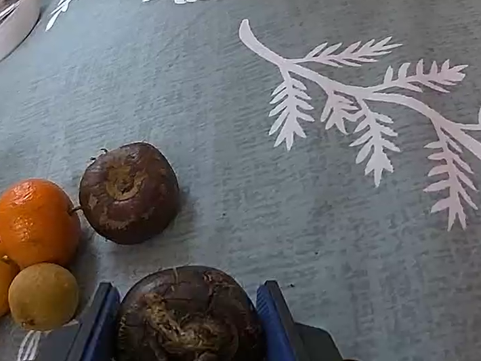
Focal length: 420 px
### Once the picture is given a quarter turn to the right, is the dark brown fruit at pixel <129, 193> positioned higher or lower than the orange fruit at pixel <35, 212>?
lower

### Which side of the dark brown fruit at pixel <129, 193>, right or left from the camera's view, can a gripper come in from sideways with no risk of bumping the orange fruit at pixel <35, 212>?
right

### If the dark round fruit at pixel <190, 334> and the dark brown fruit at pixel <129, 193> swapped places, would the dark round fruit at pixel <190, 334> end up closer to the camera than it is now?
no

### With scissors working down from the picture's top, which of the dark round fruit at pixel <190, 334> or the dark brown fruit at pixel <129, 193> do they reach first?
the dark brown fruit

